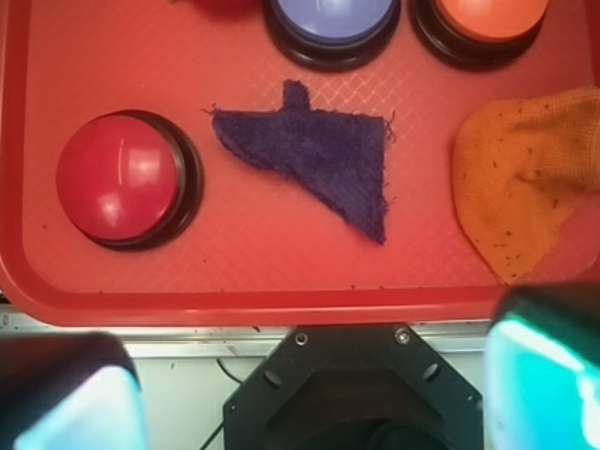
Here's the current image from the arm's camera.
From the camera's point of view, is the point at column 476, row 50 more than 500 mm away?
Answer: No
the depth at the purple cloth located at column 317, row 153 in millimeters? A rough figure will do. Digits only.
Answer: 267
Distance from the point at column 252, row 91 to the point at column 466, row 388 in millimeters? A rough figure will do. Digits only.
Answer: 222
